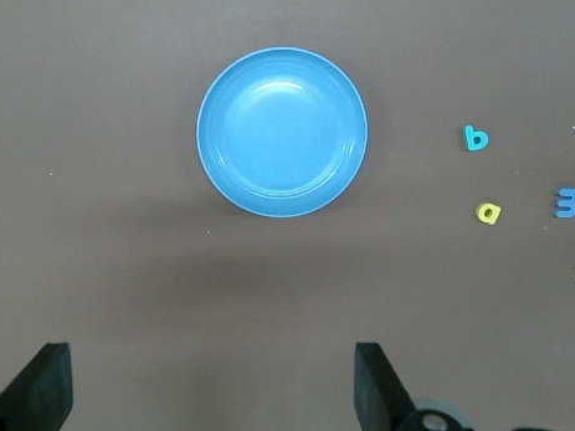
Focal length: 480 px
In gripper coordinates, how is the blue plate near [281, 122] offset from the fingertips (cm)?
5.3 centimeters to the right; 8.5 centimeters up; 41.4 centimeters forward.
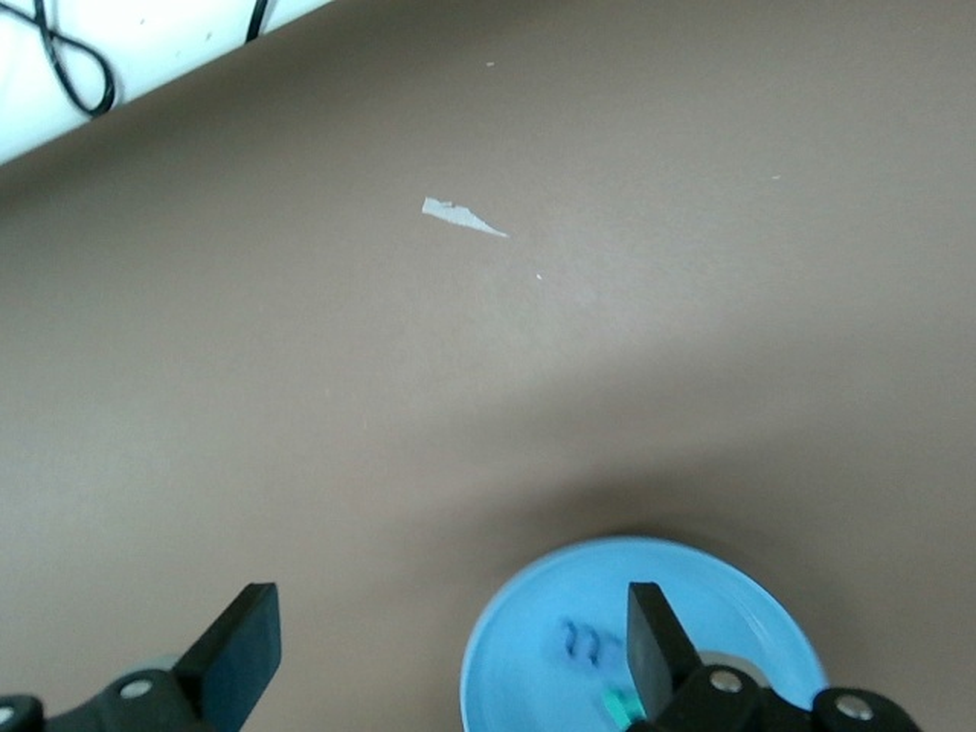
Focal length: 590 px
In gripper coordinates, how is the blue plate near [543, 670] offset from the fingertips (cm)?
4.0 centimeters to the right; 12.8 centimeters down; 17.1 centimeters forward.
